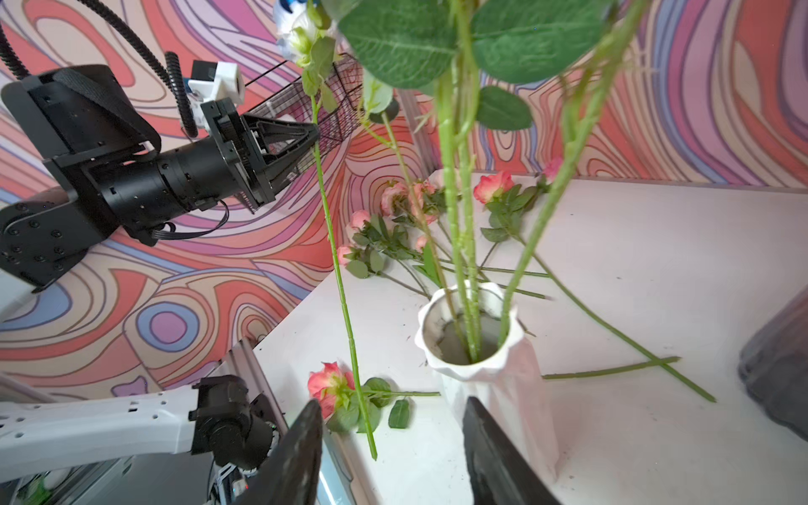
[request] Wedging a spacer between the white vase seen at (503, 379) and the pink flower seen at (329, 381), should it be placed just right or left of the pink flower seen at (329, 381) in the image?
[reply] right
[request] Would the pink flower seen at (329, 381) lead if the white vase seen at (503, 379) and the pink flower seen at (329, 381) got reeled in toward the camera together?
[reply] no
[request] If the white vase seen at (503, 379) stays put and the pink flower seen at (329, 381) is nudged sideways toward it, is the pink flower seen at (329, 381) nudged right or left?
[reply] right
